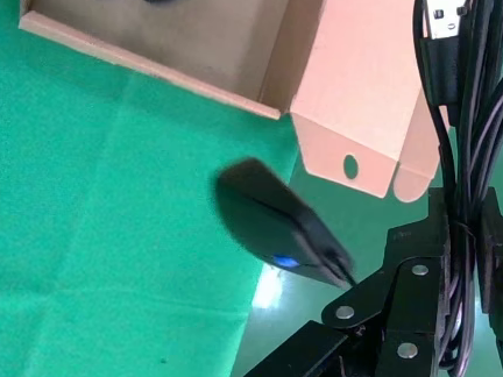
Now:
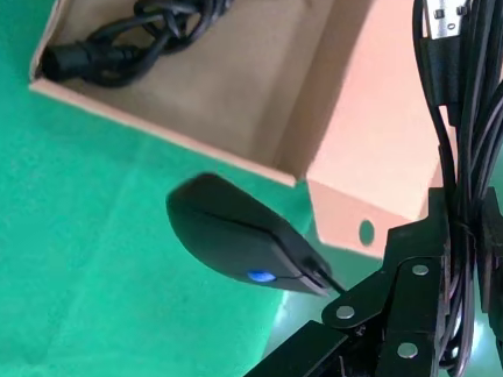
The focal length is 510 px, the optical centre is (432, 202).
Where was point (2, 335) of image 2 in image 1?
[11, 266]
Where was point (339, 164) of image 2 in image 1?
[321, 99]
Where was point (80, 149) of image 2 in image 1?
[72, 87]
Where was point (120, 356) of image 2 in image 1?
[123, 287]
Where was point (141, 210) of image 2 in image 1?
[133, 147]
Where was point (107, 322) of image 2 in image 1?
[108, 255]
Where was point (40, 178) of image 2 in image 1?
[35, 115]
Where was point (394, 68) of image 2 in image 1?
[367, 8]
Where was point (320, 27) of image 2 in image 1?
out of view
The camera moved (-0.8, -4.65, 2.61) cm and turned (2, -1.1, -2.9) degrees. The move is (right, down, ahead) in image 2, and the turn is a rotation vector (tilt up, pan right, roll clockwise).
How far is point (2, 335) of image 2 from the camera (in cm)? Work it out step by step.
In image 1: (11, 266)
Lens distortion: too large to triangulate
Depth by eye: about 33.9 cm
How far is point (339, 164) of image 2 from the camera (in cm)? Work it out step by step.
In image 1: (321, 99)
Lens distortion: small
With the camera's turn undone = (321, 99) rotated by (-2, 1.1, 2.9) degrees = (337, 113)
Shift in y = 113 - 164 = -51 px
Pixels from centre = 113 - 202 = -89 px
Depth = (focal length * move down - pixels from centre * move ahead) / shift = (510 * (-4.65) - (-89) * 2.61) / (-51) = (-2371.5 - (-232.29)) / (-51) = -2139.21 / (-51) = 41.9 cm
